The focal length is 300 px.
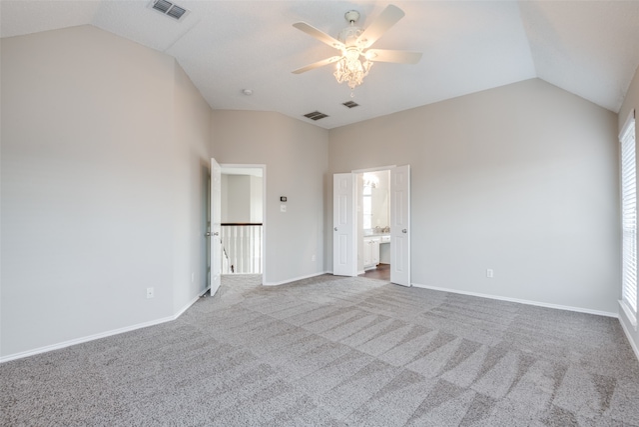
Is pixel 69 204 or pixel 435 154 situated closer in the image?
pixel 69 204

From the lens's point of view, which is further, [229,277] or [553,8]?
[229,277]

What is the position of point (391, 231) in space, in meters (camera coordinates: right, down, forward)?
(1.30, 0.32, 5.36)

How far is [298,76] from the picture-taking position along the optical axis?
3.96m

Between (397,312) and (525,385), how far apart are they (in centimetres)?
167

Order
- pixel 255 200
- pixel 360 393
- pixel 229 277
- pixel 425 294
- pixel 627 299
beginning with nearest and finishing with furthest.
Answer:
pixel 360 393
pixel 627 299
pixel 425 294
pixel 229 277
pixel 255 200

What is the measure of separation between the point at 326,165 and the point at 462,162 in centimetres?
270

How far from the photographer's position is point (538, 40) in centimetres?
296

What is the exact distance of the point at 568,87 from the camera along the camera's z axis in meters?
3.64

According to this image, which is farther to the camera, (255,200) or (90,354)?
(255,200)

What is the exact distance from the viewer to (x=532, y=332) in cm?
310

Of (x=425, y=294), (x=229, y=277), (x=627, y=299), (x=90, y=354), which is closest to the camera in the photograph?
(x=90, y=354)

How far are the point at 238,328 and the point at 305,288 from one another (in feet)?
6.06

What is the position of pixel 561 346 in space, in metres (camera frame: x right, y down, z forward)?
(2.25, 1.23, 2.77)

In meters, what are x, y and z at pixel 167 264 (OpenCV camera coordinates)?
(-1.75, 0.59, 3.43)

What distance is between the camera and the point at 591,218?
143 inches

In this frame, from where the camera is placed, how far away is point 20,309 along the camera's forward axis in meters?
2.55

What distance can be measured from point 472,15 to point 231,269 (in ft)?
19.8

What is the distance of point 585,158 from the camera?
3666 millimetres

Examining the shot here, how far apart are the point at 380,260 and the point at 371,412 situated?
5911mm

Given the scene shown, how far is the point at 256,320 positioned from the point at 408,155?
3661mm

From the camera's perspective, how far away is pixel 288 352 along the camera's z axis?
2.65 meters

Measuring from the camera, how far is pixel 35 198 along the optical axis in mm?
2613
